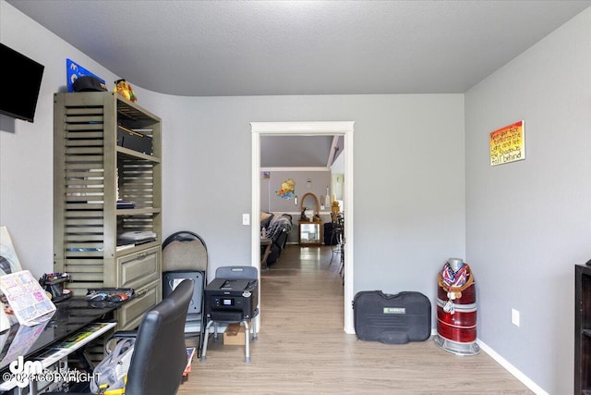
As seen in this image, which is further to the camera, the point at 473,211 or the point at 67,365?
the point at 473,211

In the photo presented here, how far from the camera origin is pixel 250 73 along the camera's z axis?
2236 mm

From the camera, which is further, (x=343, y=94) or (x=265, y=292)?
(x=265, y=292)

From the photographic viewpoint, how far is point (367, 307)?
2.55m

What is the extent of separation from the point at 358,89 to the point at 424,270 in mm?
1948

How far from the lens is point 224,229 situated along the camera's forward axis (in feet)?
9.03

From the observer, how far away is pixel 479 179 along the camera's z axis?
2.46m

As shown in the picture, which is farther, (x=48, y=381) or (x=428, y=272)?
(x=428, y=272)

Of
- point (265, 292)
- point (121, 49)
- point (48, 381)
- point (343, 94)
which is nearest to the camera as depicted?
point (48, 381)

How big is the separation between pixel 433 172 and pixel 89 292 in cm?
305

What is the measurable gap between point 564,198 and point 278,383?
2322 millimetres

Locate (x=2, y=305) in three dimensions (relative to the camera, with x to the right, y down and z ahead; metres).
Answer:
(-1.34, 0.49, 1.19)

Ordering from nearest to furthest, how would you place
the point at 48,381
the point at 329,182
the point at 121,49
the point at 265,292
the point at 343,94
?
the point at 48,381 < the point at 121,49 < the point at 343,94 < the point at 265,292 < the point at 329,182

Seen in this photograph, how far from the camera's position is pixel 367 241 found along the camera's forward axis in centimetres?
271

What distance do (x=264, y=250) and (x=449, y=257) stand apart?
338cm

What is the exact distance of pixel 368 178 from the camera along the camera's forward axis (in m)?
2.73

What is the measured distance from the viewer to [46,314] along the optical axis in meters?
1.34

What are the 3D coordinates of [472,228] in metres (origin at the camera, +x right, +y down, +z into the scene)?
(1.74, 0.31, 2.58)

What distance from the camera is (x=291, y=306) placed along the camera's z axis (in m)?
3.37

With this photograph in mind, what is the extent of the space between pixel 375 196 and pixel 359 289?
3.19 ft

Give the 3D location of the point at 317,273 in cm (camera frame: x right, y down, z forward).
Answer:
(41, 143, 492)

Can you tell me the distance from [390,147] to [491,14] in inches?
52.5

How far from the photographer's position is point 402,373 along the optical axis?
2080mm
